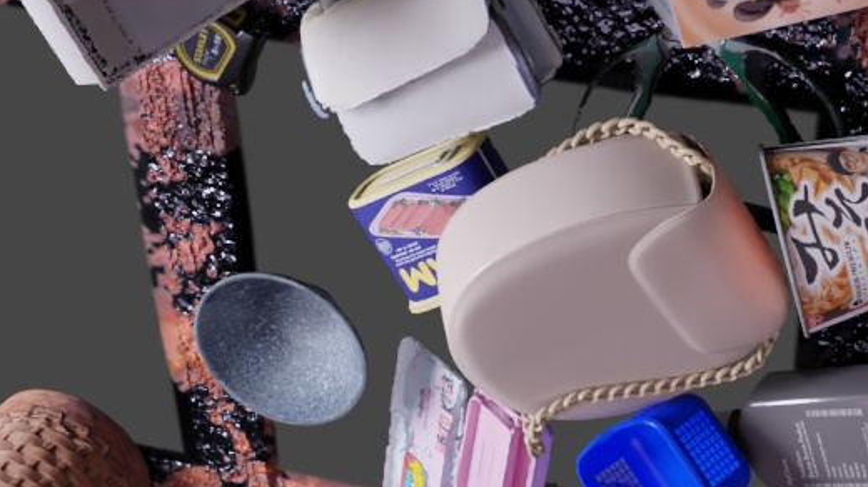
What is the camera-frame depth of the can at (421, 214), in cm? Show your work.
Edge pixels: (374, 246), (507, 168)
Actual size across the view ≈ 10.7 cm
Size in the image = √((507 - 374)² + (246 - 168)²) = 154 px
Focal length ≈ 1530 px
Distance from the camera = focal length · actual size / size in the image = 1530 · 10.7 / 154 = 106.3 cm
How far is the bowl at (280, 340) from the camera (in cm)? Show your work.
Edge pixels: (197, 349), (363, 349)
Actual size across the view ≈ 12.5 cm
Size in the image = 363 - 197 = 166 px
Distance from the camera = focal length · actual size / size in the image = 1530 · 12.5 / 166 = 115.2 cm
